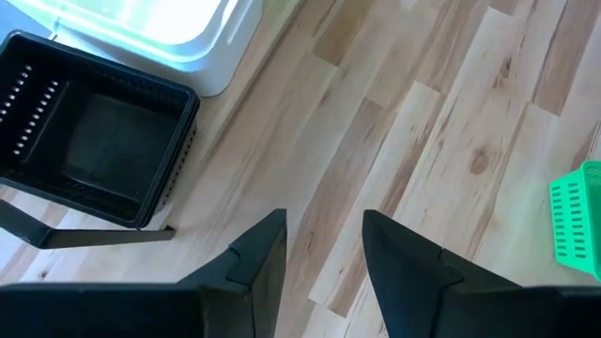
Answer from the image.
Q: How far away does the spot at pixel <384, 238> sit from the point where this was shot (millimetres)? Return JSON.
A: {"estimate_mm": 85}
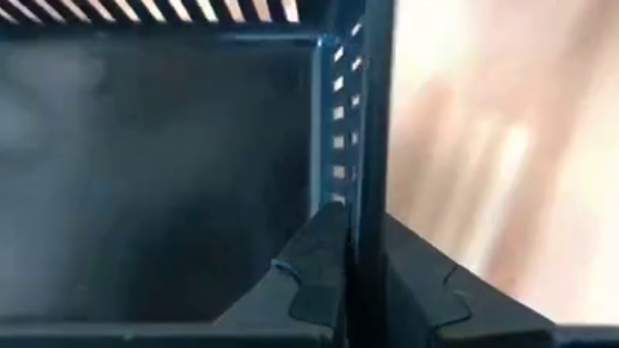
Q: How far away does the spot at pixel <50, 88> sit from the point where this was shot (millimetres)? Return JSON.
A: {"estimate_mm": 145}
